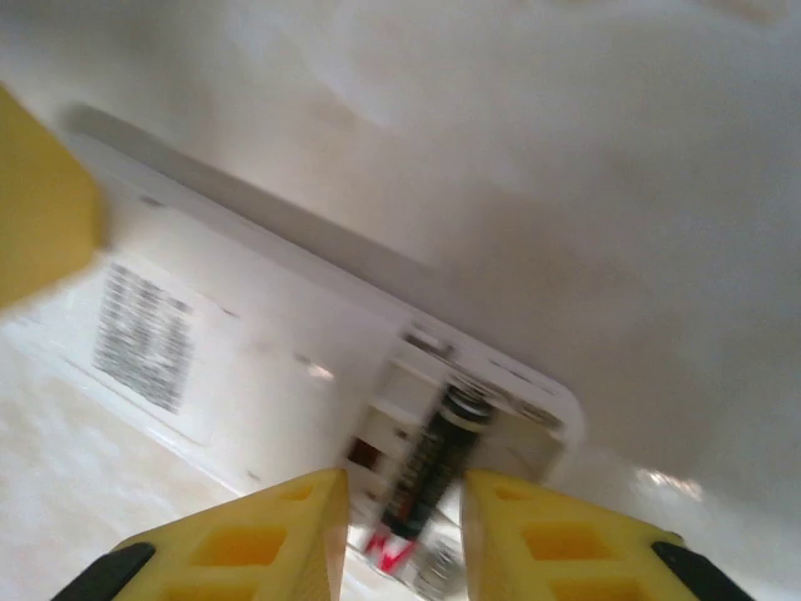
The remote control seen at column 250, row 363 relative to the end effector axis, up/down, as seen from the wrist camera?
a) down 24 millimetres b) up 24 millimetres
-> b
For alignment with the remote control seen at column 250, row 363, would you move the gripper left or right?
a) right b) left
-> b
What's the z-distance of the remote control seen at column 250, row 363 from the camera?
a) 90 millimetres b) 45 millimetres
-> a
